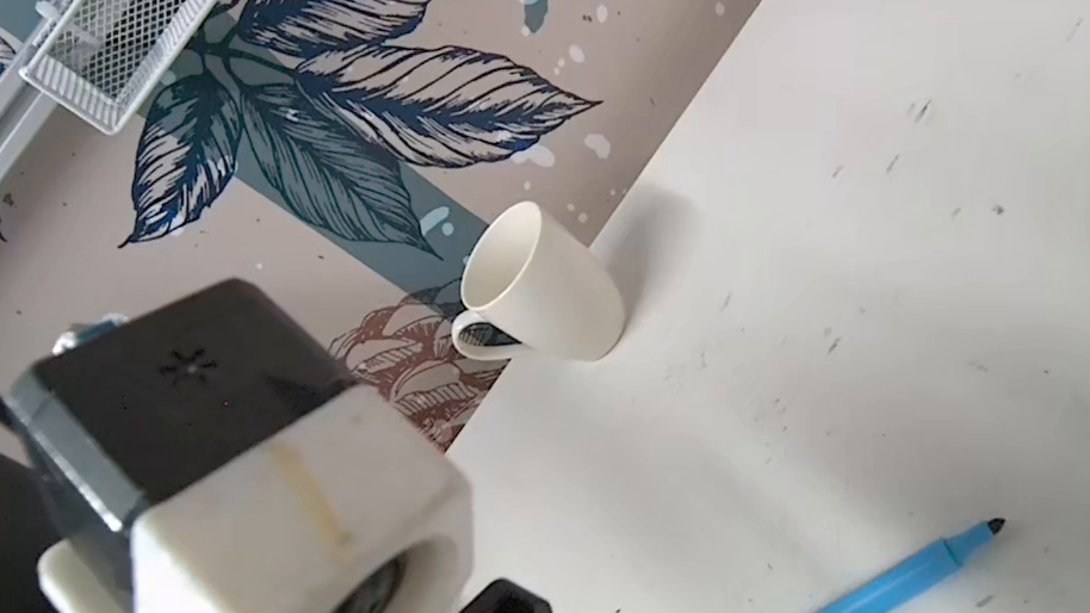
Q: From the white mug at (540,288), how far is the blue pen at (930,567)? Answer in a sentence.
A: The vector from the white mug at (540,288) to the blue pen at (930,567) has a length of 29.9 cm.
Q: width of the white mug? Answer in a sentence.
A: The width across the white mug works out to 10.7 cm.
Q: Report the depth value at the blue pen. Answer in a sentence.
A: From the look of it, the blue pen is 35.2 cm from the camera.
Q: Find the distance between the white mug and the camera. Answer in a sentence.
A: From where the picture was taken, the white mug is about 53.7 cm away.
